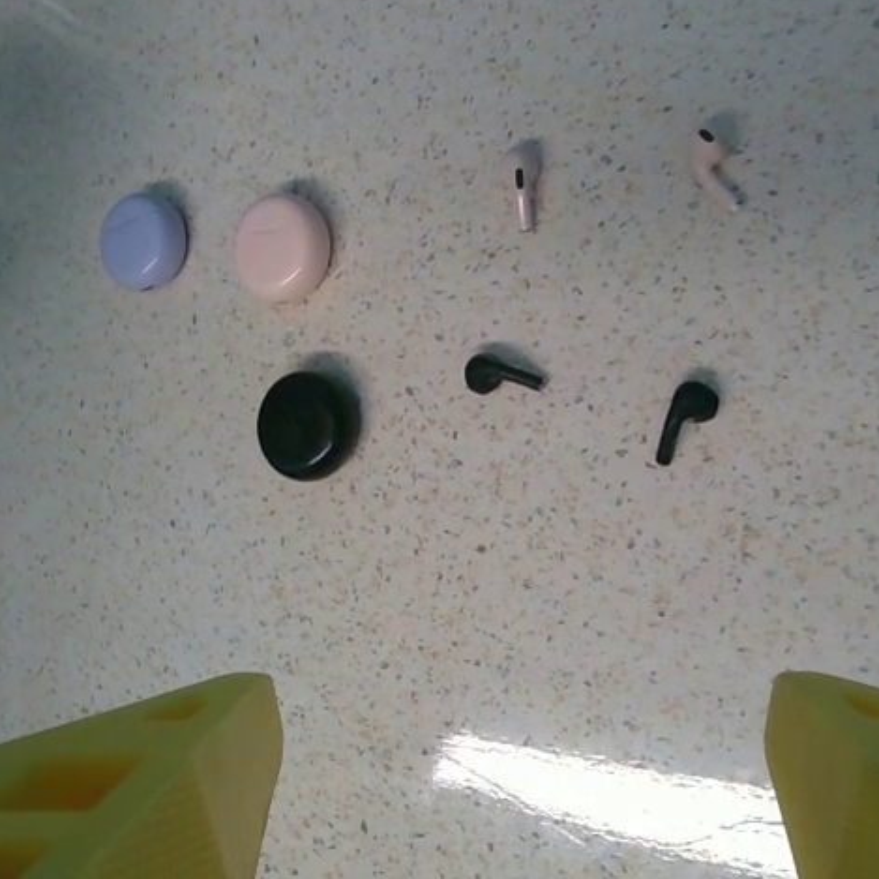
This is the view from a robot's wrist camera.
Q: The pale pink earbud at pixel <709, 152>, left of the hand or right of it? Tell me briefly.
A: Right, that's it.
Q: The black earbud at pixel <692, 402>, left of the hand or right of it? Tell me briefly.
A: Right, that's it.
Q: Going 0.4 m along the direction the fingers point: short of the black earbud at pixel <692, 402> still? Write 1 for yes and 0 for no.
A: 0
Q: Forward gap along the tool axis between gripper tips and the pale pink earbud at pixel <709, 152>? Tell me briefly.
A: Looks like 0.206 m.
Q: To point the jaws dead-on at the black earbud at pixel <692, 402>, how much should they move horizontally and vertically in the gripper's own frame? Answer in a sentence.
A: You'd move 0.062 m right and 0.031 m down.
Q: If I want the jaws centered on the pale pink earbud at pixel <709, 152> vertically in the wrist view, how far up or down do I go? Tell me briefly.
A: Target offset 0.048 m up.
